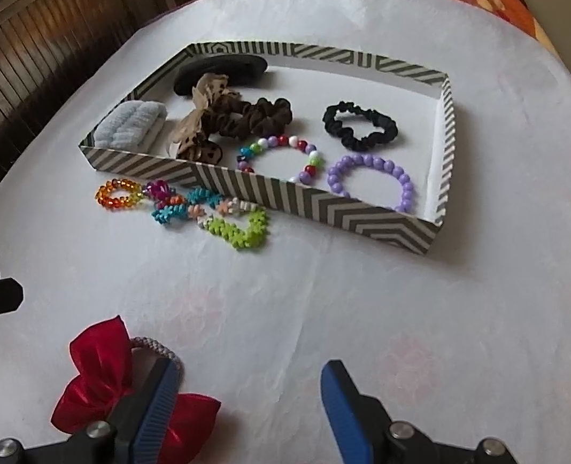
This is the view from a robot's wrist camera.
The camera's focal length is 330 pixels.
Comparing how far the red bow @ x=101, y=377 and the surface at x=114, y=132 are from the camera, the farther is the surface at x=114, y=132.
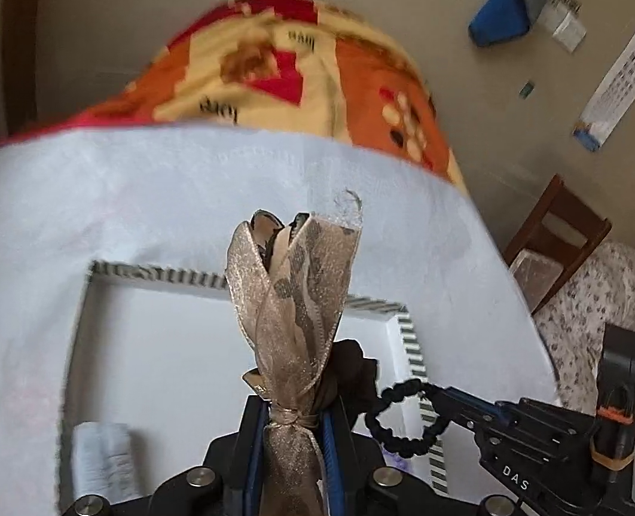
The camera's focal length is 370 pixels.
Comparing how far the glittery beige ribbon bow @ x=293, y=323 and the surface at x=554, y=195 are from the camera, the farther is the surface at x=554, y=195.
